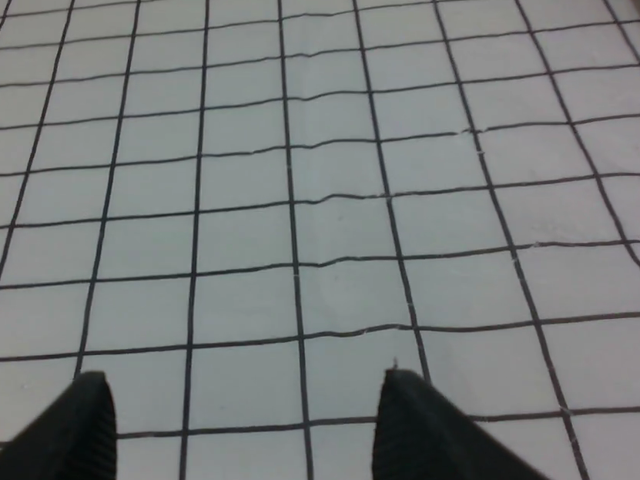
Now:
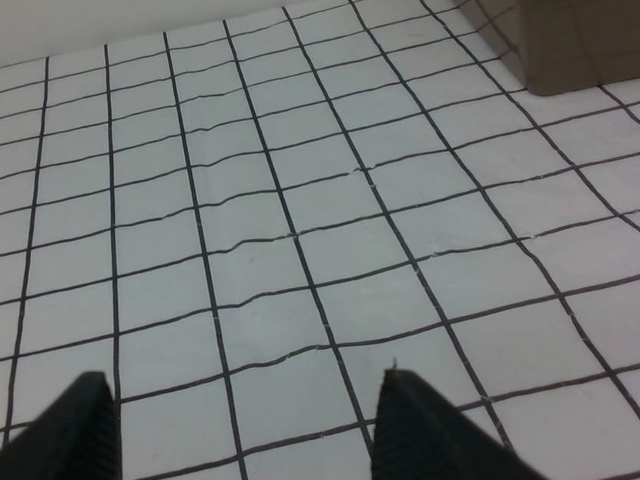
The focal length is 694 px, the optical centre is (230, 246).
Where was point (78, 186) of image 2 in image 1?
[168, 101]
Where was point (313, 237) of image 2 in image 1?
[407, 202]
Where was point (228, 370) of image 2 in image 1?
[303, 334]
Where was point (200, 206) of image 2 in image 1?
[292, 146]
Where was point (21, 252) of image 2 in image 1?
[105, 167]
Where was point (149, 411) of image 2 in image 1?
[217, 364]
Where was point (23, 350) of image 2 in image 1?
[99, 275]
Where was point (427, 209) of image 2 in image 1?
[535, 190]
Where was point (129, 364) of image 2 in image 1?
[203, 309]
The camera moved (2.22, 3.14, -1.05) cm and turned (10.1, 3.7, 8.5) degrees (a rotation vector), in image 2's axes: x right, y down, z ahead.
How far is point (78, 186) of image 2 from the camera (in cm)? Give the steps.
Same point in image 1: (168, 101)
Lens distortion: small
Corrected for the turn = (168, 101) rotated by (-10.1, -3.7, -8.5) degrees = (113, 238)
Shift in y = 238 − 186 = 52 px
Pixels from centre = 238 − 246 = -8 px
Depth = (focal length × move down − pixels from centre × move ahead) / shift = (694 × 3.14 − (-8) × (-1.05)) / 52 = (2179.16 − 8.4) / 52 = 2170.76 / 52 = 41.7 cm
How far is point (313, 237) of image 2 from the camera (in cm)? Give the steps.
Same point in image 1: (407, 202)
Lens distortion: small
Corrected for the turn = (407, 202) rotated by (-10.1, -3.7, -8.5) degrees = (361, 302)
Shift in y = 302 − 237 = 65 px
Pixels from centre = 302 − 246 = 56 px
Depth = (focal length × move down − pixels from centre × move ahead) / shift = (694 × 3.14 − 56 × (-1.05)) / 65 = (2179.16 − (-58.8)) / 65 = 2237.96 / 65 = 34.4 cm
